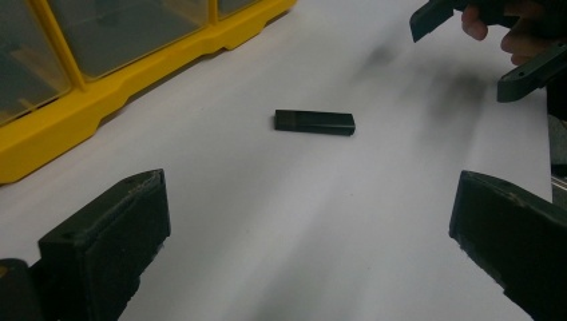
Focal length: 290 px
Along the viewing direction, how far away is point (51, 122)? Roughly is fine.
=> It's 0.16 m away.
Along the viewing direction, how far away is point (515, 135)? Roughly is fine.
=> It's 0.26 m away.
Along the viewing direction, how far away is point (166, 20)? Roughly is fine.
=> It's 0.21 m away.
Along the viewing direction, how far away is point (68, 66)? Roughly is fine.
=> It's 0.16 m away.
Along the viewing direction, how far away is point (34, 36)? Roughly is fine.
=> It's 0.15 m away.
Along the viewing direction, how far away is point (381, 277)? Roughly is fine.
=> It's 0.17 m away.
